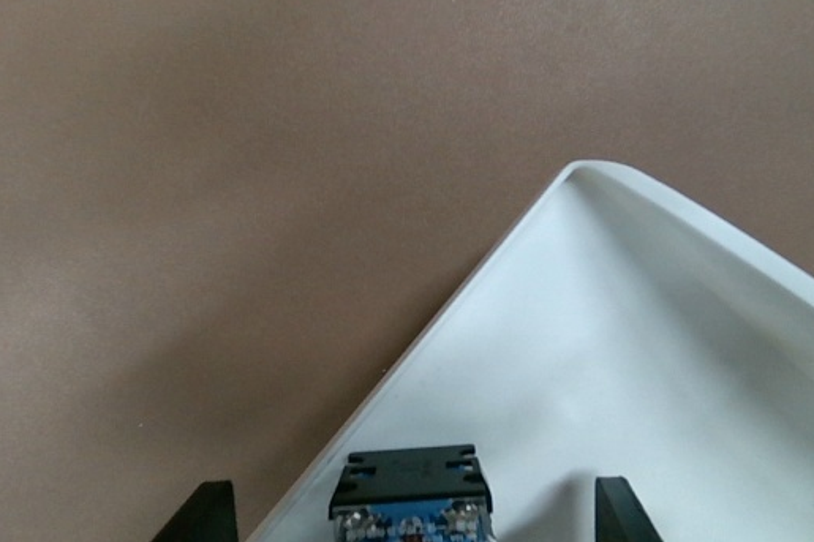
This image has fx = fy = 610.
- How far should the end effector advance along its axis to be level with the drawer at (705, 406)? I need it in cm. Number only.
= 1.2
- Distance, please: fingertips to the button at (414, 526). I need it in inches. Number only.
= 1.3
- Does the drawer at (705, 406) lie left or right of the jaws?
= right
